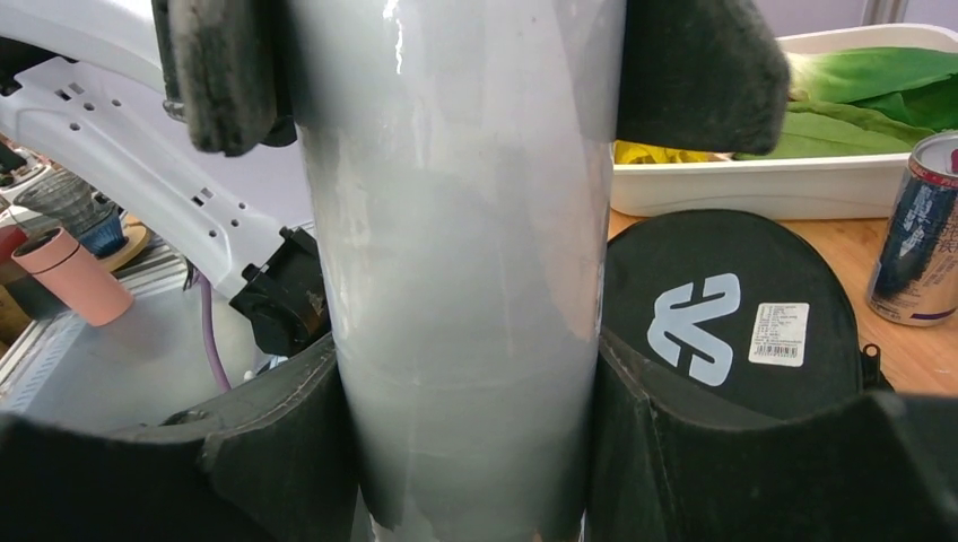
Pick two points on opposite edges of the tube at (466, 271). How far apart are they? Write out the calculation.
Physical span ≈ 5.1 cm
Endpoints: (323, 271), (602, 271)
Span in pixels = 602 - 323 = 279 px
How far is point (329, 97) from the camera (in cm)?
7.1
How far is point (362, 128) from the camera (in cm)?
7.0
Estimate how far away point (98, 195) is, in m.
0.781
